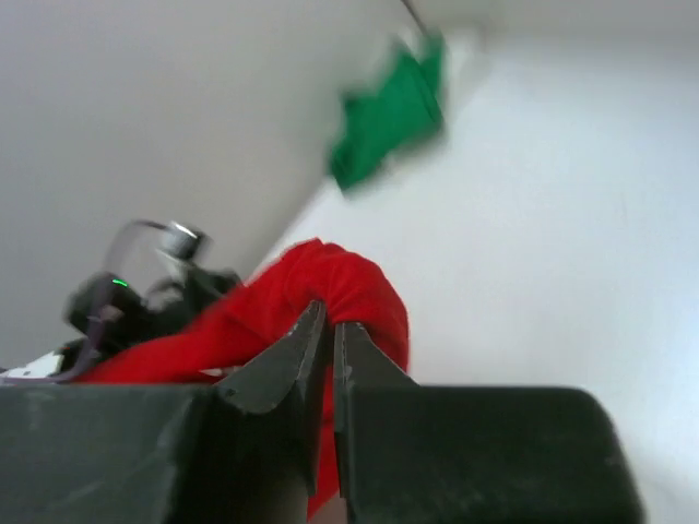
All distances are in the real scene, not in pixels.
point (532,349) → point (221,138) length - 24.6 in
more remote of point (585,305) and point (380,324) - Point (585,305)
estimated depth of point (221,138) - 30.3 in
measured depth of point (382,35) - 31.7 in
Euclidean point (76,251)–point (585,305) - 31.2 in
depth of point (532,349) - 16.8 in
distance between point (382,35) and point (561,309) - 24.8 in
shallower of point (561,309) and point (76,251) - Point (561,309)
